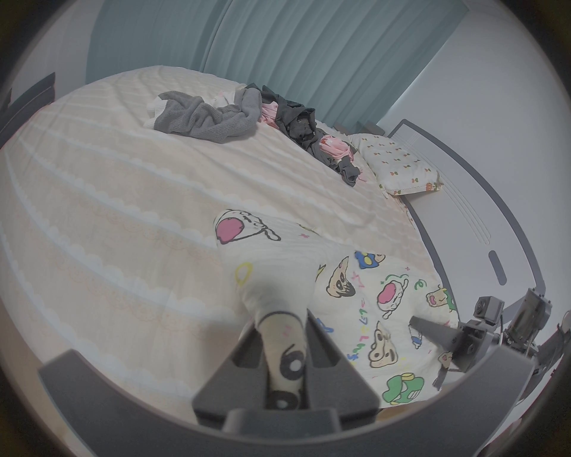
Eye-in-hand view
Q1. What's nearer the camera in this picture, the spot at pixel (x=282, y=192) or the spot at pixel (x=232, y=221)?
A1. The spot at pixel (x=232, y=221).

Q2. From where this photo was taken, how far away is the spot at pixel (x=234, y=187) (inches)?
A2. 9.1 inches.

Q3. How far from the spot at pixel (x=354, y=117) is the spot at pixel (x=234, y=187) (inches)?
A3. 66.4 inches.

Q4. The spot at pixel (x=202, y=145) nearer to the lens than the spot at pixel (x=315, y=88)?
A4. Yes.

Q5. For the log: distance between the spot at pixel (x=202, y=145) and the spot at pixel (x=188, y=103) (inches)?
A5. 4.9 inches.

Q6. Depth estimate for the spot at pixel (x=188, y=103), please. (Unit: inches)
A6. 9.5 inches.

Q7. If I'm looking through this camera, how far away is the spot at pixel (x=354, y=117) (inches)?
A7. 50.2 inches.

